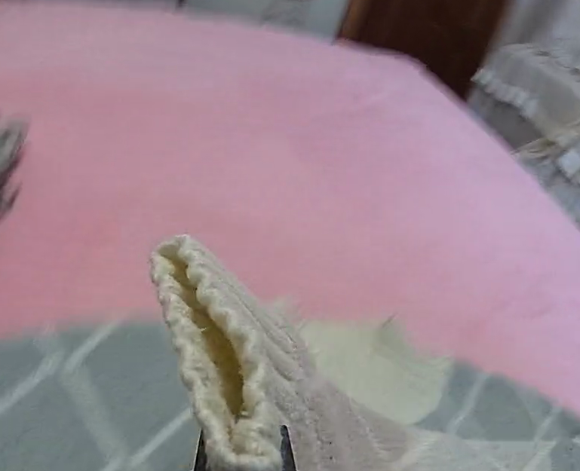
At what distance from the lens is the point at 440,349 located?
0.353 meters

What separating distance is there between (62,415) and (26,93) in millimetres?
510

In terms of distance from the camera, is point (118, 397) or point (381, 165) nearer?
point (118, 397)

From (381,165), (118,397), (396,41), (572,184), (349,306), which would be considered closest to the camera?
(118,397)

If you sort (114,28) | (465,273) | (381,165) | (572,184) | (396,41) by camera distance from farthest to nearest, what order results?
(396,41) > (572,184) > (114,28) > (381,165) > (465,273)

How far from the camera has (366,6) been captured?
8.164 feet

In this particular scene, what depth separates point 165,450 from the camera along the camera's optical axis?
0.209 metres

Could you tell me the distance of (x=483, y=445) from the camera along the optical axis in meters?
0.272

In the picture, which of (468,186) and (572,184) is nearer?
(468,186)

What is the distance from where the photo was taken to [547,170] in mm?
1313

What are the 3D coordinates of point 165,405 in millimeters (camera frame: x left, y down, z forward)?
(66, 90, 230)

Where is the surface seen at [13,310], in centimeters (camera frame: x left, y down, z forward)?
(17.8, 4.3, 26.0)

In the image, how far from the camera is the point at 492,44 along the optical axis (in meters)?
2.598

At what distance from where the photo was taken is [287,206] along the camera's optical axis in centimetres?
45.9

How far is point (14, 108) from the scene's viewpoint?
49.8cm

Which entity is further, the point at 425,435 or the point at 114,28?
the point at 114,28

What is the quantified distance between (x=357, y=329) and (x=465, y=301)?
143mm

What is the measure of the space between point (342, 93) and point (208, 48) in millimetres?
287

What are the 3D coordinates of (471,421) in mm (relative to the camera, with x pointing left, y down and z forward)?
(-131, 124, 291)

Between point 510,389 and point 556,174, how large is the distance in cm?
119.5

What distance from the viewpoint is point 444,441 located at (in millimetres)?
268

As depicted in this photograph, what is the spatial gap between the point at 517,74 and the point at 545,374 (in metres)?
1.585

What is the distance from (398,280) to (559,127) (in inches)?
50.94
